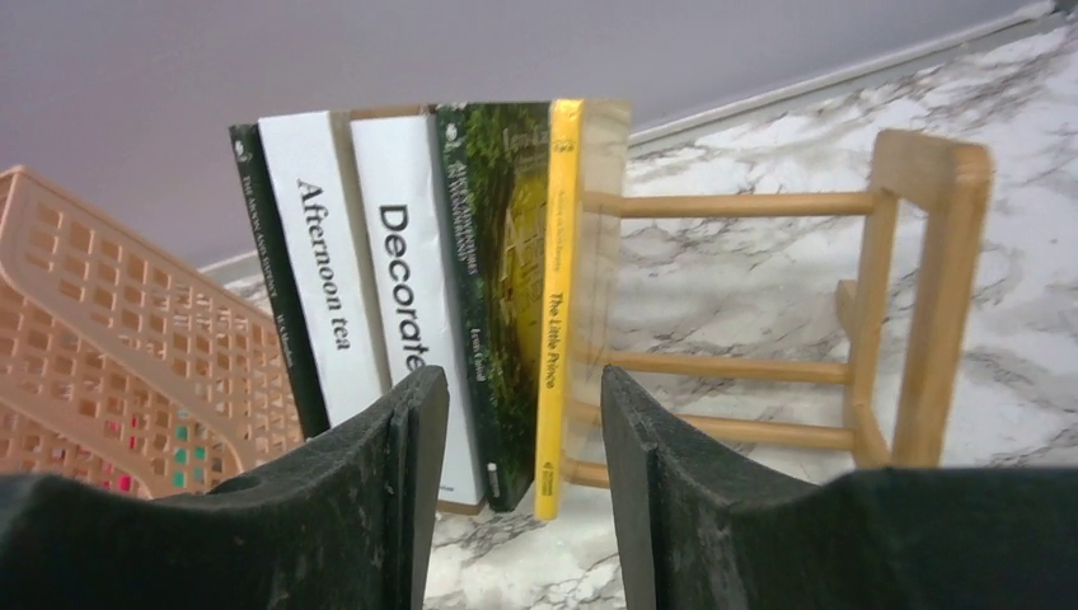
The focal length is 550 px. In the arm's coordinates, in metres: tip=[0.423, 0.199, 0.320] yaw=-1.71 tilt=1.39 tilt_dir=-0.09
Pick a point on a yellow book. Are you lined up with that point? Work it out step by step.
Yellow book: pixel (589, 121)
Going straight down, the gripper lands at: (653, 527)
Offset right in the picture ≈ 0.018 m (measured in the arm's xy plane; from this camera angle, the point appears left of the landing spot)
Offset up in the picture ≈ 0.126 m
Picture right, in the arm's axes = (cos(yaw), sin(yaw)) = (cos(-1.71), sin(-1.71)) = (-0.139, -0.990)
Picture up, in the arm's axes = (-sin(yaw), cos(yaw)) = (0.990, -0.139)
Move = offset right * picture right + offset up * picture up = 0.018 * (-0.139, -0.990) + 0.126 * (0.990, -0.139) = (0.122, -0.035) m
Target = tip + move = (0.423, 0.199) + (0.122, -0.035) = (0.545, 0.164) m
Length of the move = sqrt(0.122^2 + (-0.035)^2) = 0.127 m
Lined up (within 0.02 m)? 0.127 >= 0.02, so no
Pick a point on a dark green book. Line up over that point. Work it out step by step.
Dark green book: pixel (492, 134)
Going straight down, the gripper lands at: (653, 527)
Offset right in the picture ≈ -0.030 m
Offset up in the picture ≈ 0.142 m
Picture right, in the arm's axes = (cos(yaw), sin(yaw)) = (cos(-1.71), sin(-1.71)) = (-0.139, -0.990)
Picture up, in the arm's axes = (-sin(yaw), cos(yaw)) = (0.990, -0.139)
Move = offset right * picture right + offset up * picture up = -0.030 * (-0.139, -0.990) + 0.142 * (0.990, -0.139) = (0.145, 0.010) m
Target = tip + move = (0.423, 0.199) + (0.145, 0.010) = (0.568, 0.209) m
Length of the move = sqrt(0.145^2 + 0.010^2) = 0.145 m
Lined up before the move (within 0.02 m)? 0.145 >= 0.02, so no
